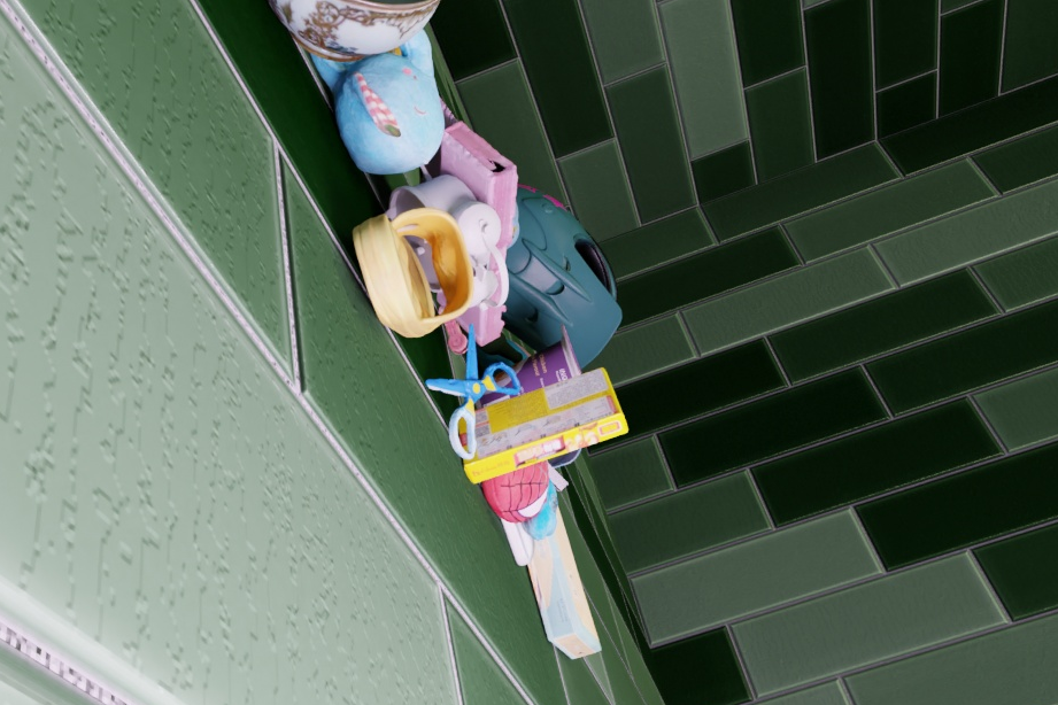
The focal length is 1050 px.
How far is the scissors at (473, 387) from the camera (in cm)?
96.6
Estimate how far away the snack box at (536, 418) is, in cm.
98.3
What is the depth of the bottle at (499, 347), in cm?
126.3
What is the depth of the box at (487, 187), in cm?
107.6
